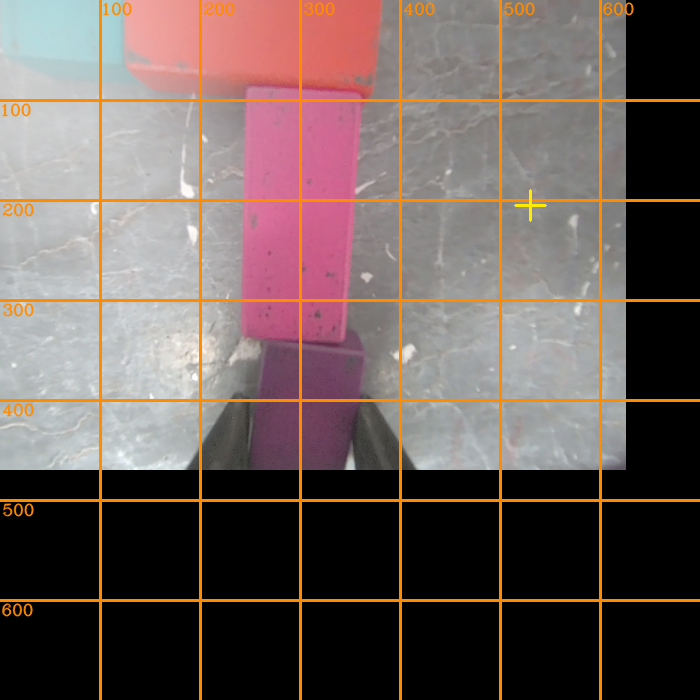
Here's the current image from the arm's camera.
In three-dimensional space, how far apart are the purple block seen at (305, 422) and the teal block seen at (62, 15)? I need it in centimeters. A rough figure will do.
roughly 11 cm
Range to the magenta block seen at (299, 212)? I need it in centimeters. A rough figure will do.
roughly 8 cm
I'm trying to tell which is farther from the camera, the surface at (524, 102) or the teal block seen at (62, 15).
the surface at (524, 102)
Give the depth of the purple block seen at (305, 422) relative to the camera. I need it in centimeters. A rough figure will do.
roughly 8 cm
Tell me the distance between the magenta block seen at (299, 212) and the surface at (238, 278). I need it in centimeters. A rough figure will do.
roughly 3 cm
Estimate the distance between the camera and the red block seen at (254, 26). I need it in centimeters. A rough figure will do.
roughly 7 cm
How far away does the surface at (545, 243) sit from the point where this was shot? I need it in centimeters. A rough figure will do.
roughly 10 cm
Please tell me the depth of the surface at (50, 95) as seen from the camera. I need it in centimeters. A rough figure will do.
roughly 8 cm
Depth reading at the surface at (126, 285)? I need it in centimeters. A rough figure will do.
roughly 9 cm
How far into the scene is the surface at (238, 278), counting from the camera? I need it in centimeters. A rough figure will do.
roughly 9 cm
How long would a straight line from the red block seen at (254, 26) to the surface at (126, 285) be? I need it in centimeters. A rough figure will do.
roughly 8 cm
